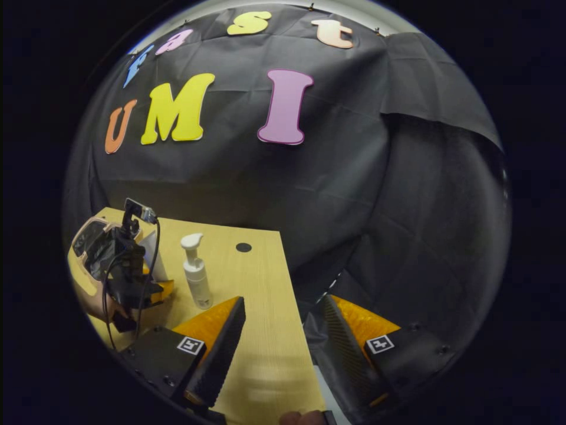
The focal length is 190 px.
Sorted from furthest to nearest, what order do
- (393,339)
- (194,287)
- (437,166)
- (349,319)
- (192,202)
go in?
(192,202), (437,166), (194,287), (349,319), (393,339)

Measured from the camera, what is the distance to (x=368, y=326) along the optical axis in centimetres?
8.3

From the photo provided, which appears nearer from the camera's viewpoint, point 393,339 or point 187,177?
point 393,339

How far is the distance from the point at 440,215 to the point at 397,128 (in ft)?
1.554

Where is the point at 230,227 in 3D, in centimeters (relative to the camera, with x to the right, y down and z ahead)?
(-22.4, 7.0, 81.1)

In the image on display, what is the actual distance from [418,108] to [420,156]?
0.234 m

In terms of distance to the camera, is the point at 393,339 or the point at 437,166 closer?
the point at 393,339

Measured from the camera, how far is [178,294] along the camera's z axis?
1.344 feet

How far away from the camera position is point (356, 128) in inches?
28.02

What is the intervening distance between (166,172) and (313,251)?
0.796 metres

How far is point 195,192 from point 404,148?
903mm

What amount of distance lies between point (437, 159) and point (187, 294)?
95.4cm

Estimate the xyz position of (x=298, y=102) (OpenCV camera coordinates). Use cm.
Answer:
(5.8, -47.1, 61.9)

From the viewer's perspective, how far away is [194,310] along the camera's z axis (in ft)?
1.240

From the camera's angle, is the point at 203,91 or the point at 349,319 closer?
the point at 349,319

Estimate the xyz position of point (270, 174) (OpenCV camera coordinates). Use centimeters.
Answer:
(-4.6, -17.0, 74.4)

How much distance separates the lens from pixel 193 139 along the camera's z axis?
2.138 feet

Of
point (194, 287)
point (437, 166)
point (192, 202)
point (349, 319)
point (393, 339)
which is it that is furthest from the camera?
point (192, 202)

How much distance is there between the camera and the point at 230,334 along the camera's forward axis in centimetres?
8.8

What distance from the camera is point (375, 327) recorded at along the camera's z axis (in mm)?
79

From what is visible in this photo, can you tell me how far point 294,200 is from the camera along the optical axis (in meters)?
0.804

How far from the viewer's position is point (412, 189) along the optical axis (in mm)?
650

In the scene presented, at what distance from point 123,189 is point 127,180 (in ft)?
0.168
